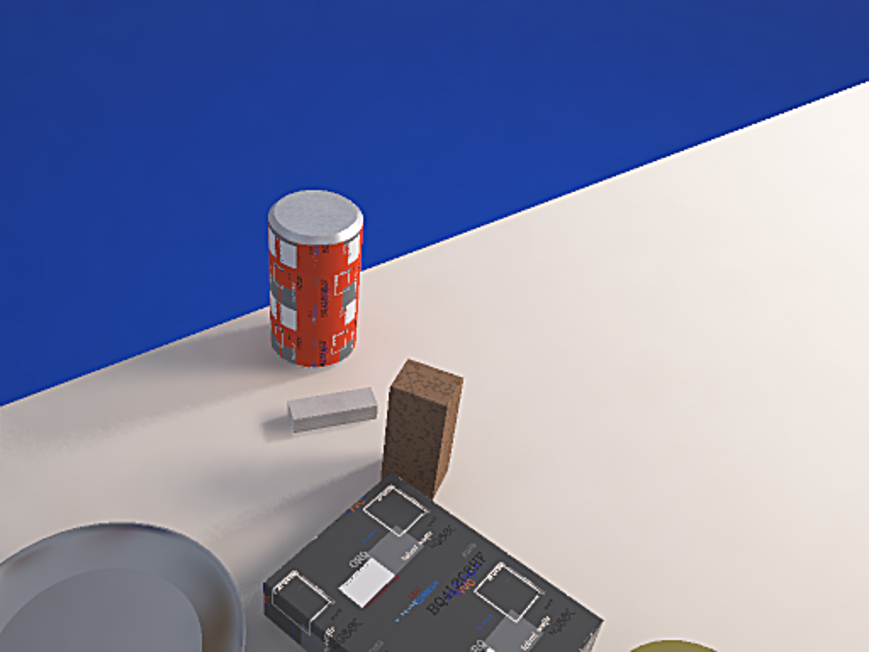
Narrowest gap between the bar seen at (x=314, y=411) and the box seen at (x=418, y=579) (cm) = 7.6
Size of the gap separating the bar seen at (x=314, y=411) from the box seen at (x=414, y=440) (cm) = 3.5
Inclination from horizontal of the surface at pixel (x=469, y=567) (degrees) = 0
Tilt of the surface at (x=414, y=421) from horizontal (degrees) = 90
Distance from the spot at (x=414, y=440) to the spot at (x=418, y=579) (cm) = 9.2
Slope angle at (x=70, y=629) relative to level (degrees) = 0
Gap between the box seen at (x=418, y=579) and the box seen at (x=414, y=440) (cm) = 1.5
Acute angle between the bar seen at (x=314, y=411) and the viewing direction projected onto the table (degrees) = 66
